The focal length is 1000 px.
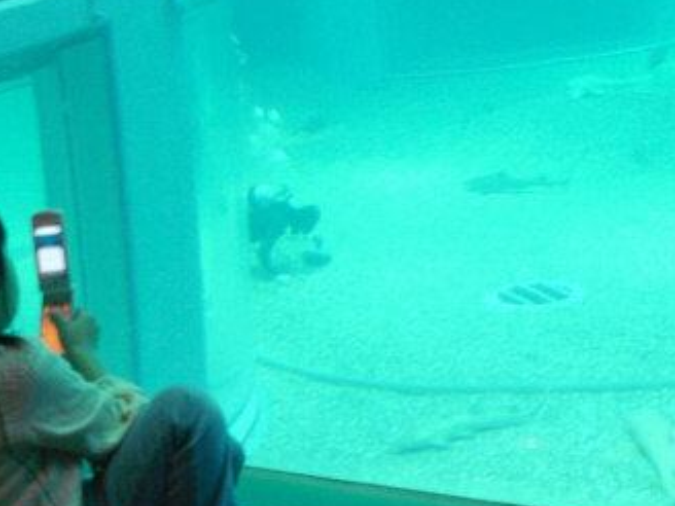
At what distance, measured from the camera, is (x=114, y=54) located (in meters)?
3.59

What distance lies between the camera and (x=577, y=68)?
20.3m

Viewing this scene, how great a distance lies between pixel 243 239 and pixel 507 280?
4262mm

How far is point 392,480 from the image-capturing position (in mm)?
6004

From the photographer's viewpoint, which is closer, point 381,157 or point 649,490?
point 649,490

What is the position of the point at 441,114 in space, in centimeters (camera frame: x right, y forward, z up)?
(172, 1681, 231)

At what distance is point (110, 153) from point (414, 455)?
336 cm

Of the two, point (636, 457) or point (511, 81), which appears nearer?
point (636, 457)

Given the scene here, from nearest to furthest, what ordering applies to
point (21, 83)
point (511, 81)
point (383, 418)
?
point (21, 83), point (383, 418), point (511, 81)

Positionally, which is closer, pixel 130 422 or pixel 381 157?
pixel 130 422

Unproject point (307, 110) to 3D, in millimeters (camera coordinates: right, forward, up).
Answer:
(-565, 18712, 2665)

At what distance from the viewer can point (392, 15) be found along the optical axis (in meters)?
23.8

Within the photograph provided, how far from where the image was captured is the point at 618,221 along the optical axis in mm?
10897

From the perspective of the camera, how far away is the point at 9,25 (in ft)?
9.96

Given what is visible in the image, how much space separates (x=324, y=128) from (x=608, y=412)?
37.7 feet

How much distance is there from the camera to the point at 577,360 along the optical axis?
7.32m

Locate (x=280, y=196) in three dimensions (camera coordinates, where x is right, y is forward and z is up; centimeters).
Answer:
(-55, 972, 55)

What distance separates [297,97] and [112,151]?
51.3ft

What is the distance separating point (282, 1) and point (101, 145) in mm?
15932

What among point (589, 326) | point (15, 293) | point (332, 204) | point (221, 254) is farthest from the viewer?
point (332, 204)

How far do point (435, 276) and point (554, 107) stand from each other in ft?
23.1

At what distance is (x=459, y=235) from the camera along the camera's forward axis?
36.4 ft

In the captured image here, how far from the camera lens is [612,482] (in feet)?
18.7
